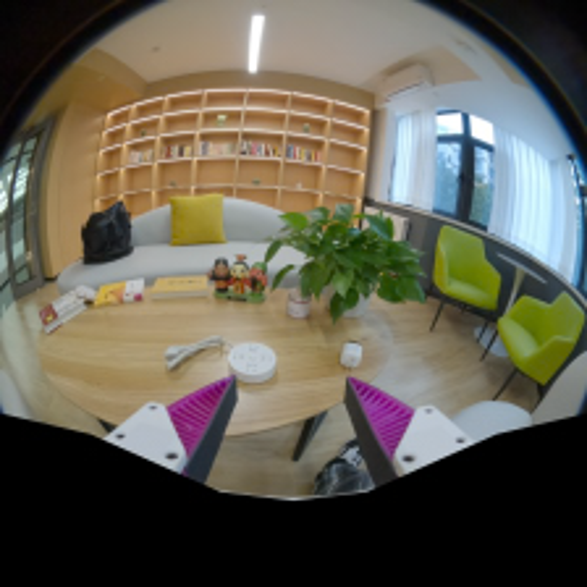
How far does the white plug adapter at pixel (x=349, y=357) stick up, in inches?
2.4 inches
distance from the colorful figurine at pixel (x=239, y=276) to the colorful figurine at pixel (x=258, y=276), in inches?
2.4 inches
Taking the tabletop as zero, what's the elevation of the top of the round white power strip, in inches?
1.3 inches
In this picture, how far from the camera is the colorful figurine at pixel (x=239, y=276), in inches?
28.1 inches
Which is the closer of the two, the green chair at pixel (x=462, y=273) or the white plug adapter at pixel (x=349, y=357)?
The white plug adapter
